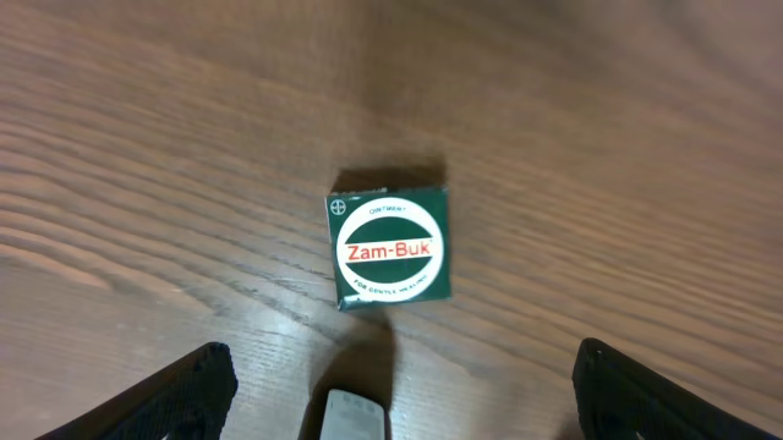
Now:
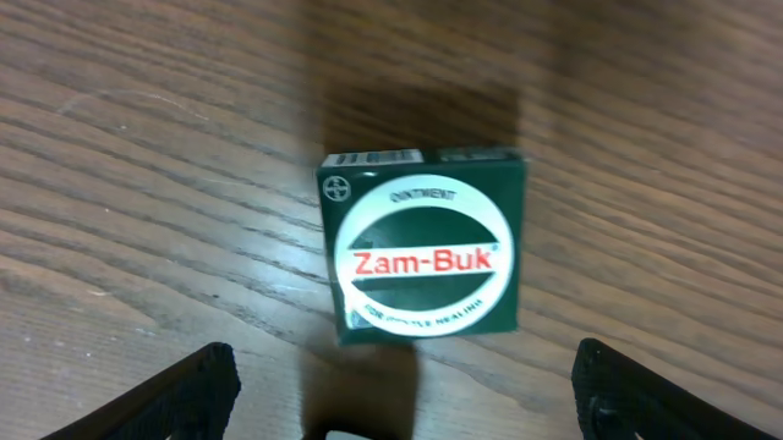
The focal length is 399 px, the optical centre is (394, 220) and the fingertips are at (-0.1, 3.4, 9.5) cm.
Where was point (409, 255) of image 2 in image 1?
[381, 246]
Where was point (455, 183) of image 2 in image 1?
[405, 202]
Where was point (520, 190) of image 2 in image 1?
[444, 205]
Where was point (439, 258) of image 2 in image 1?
[399, 248]
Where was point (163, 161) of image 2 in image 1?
[230, 200]
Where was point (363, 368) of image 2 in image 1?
[354, 343]
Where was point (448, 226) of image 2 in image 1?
[402, 228]
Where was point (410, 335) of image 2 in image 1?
[384, 301]
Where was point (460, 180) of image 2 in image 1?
[408, 200]
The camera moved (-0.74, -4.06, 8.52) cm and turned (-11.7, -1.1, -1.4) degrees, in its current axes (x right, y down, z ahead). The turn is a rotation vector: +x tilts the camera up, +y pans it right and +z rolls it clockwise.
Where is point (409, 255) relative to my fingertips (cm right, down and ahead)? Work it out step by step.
Match in image 1: (381, 246)
Lens distortion: small
Without the rotation = (381, 246) rotated by (11.7, 1.1, 1.4) degrees = (389, 164)
Shift in y = 164 − 255 = -91 px
Pixels from centre = 164 − 220 = -56 px
Depth = (focal length × move down − pixels from centre × move ahead) ÷ shift = (399 × (-4.06) − (-56) × 8.52) ÷ (-91) = (-1619.94 − (-477.12)) ÷ (-91) = -1142.82 ÷ (-91) = 12.6 cm
Right of the camera = (x − centre x) × depth ÷ focal length = (409 − 394) × 12.6 ÷ 399 = 0.5 cm
Down from the camera = (y − centre y) × depth ÷ focal length = (255 − 220) × 12.6 ÷ 399 = 1.1 cm
Offset = (right, down, depth) − fingertips = (0.5, 1.1, 12.6) − (-0.1, 3.4, 9.5) = (0.6, -2.3, 3.1) cm
If I closed now, would that point be between the fingertips? no
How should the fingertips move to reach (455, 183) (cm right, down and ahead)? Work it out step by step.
Match in image 1: (405, 202)
Lens distortion: small
Without the rotation = (405, 202) rotated by (11.7, 1.1, 1.4) degrees = (415, 119)
Shift in y = 119 − 183 = -64 px
Pixels from centre = 119 − 220 = -101 px
Depth = (focal length × move down − pixels from centre × move ahead) ÷ shift = (399 × (-4.06) − (-101) × 8.52) ÷ (-64) = (-1619.94 − (-860.52)) ÷ (-64) = -759.42 ÷ (-64) = 11.9 cm
Right of the camera = (x − centre x) × depth ÷ focal length = (455 − 394) × 11.9 ÷ 399 = 1.8 cm
Down from the camera = (y − centre y) × depth ÷ focal length = (183 − 220) × 11.9 ÷ 399 = -1.1 cm
Offset = (right, down, depth) − fingertips = (1.8, -1.1, 11.9) − (-0.1, 3.4, 9.5) = (1.9, -4.5, 2.4) cm
If I closed now, would that point be between the fingertips? no
